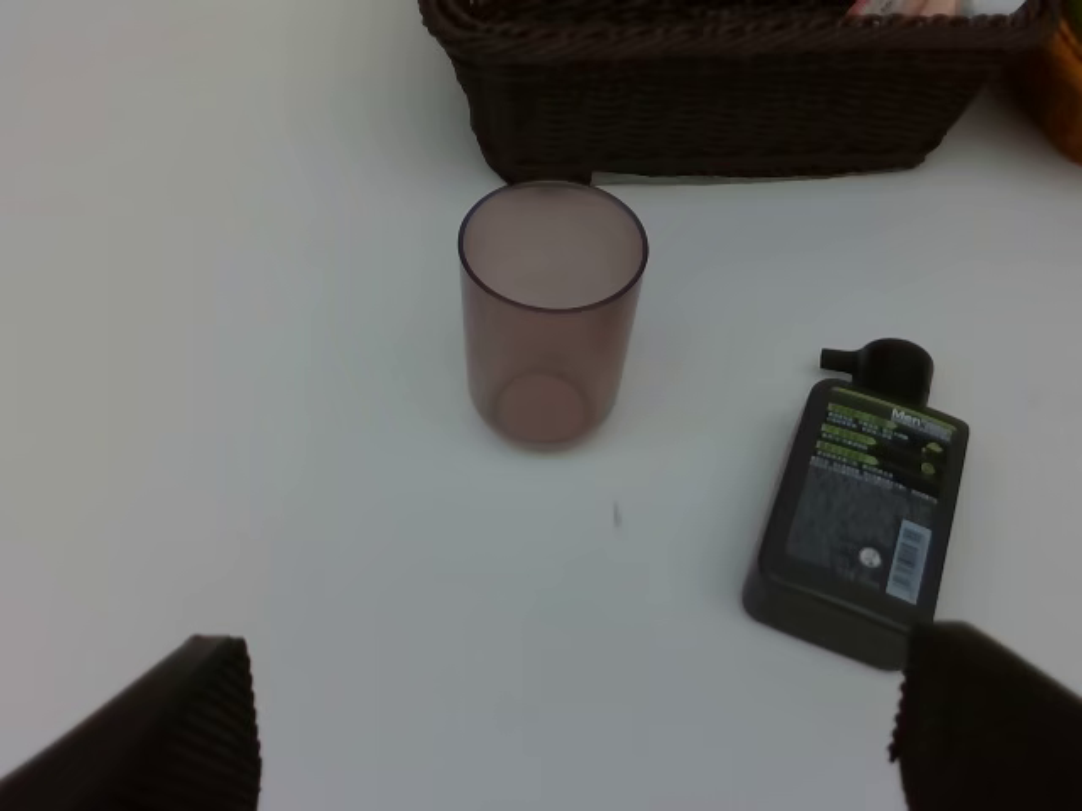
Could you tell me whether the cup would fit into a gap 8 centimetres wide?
yep
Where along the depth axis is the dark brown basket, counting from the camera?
approx. 47.1 centimetres
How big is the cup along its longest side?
approx. 10.8 centimetres
